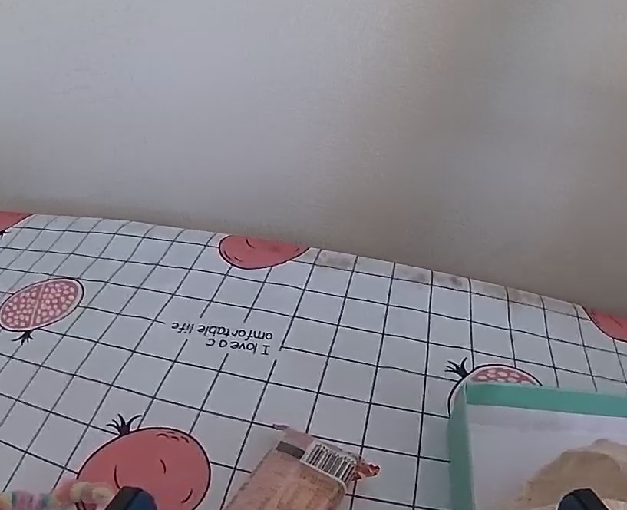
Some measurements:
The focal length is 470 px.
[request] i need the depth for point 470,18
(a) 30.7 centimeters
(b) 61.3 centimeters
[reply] a
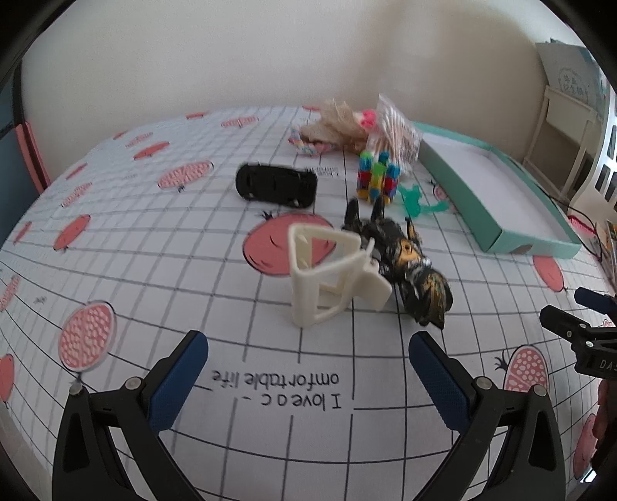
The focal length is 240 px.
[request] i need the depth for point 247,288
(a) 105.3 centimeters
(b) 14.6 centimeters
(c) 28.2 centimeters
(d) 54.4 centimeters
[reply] b
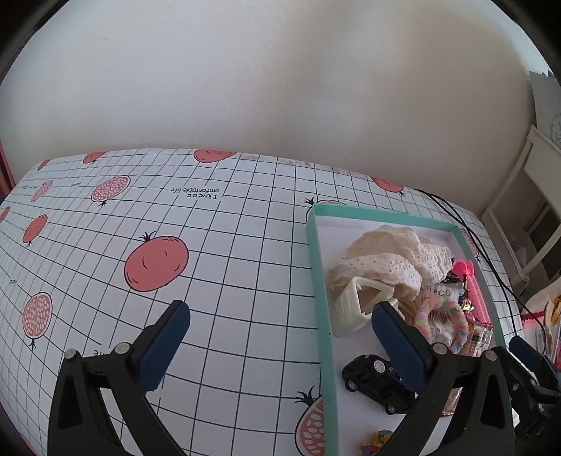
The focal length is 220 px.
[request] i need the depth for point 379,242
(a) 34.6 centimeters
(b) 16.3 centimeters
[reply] b
